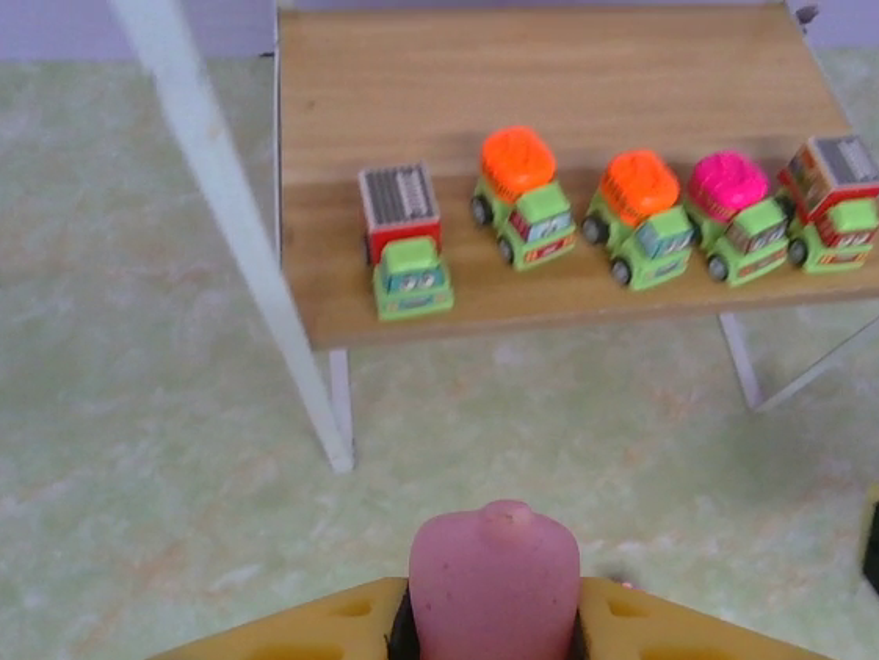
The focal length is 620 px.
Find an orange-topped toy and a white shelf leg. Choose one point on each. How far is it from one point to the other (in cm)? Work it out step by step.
Orange-topped toy: pixel (519, 199), depth ≈ 24.4 cm
White shelf leg: pixel (157, 30), depth ≈ 11.7 cm
Difference across the image ≈ 7.7 cm
Depth difference = 24.4 - 11.7 = 12.7 cm
Total distance = √(difference across the image² + depth difference²) = √(7.7² + 12.7²) = 14.9 cm
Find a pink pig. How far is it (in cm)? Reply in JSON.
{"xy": [494, 571], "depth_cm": 8.0}
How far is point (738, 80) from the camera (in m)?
0.328
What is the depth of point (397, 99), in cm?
30.0
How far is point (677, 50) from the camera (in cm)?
33.4
